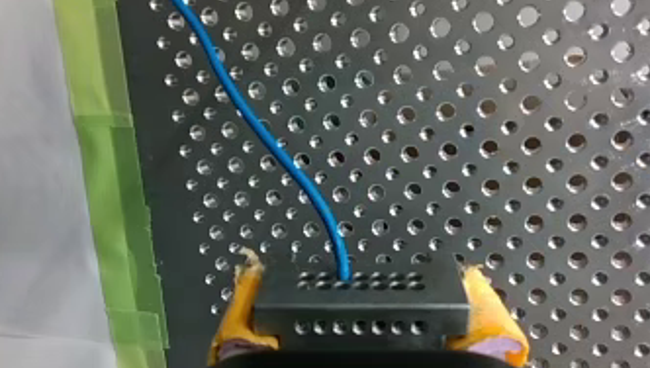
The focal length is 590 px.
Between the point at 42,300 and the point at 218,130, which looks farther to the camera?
the point at 42,300

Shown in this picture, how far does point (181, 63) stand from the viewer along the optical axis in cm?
33.2

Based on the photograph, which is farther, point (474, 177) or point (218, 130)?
point (218, 130)

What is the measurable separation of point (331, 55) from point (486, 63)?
0.253ft

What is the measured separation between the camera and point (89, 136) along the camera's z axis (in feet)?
1.183

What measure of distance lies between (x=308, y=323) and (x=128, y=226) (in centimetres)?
28.9

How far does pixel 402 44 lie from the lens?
0.292 meters

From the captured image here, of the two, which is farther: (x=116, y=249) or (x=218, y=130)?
(x=116, y=249)

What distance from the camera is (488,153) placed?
29.6cm

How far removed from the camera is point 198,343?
0.377m

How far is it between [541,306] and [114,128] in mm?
260

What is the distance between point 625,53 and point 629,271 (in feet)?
0.345

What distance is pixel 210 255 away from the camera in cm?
35.7

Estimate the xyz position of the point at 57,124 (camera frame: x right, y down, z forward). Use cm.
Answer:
(-16.2, -3.6, 36.8)

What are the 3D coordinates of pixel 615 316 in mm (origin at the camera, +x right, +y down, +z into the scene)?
(148, 67, 293)

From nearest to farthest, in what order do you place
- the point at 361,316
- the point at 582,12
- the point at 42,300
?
1. the point at 361,316
2. the point at 582,12
3. the point at 42,300

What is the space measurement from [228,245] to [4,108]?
167mm

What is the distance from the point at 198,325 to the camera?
37.3 cm

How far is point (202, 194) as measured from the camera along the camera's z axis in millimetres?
347

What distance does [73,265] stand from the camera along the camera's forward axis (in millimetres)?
394

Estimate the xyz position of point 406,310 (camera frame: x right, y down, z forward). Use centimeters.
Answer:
(1.4, 2.3, 10.4)

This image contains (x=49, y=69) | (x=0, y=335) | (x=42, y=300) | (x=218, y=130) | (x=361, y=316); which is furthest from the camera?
(x=0, y=335)
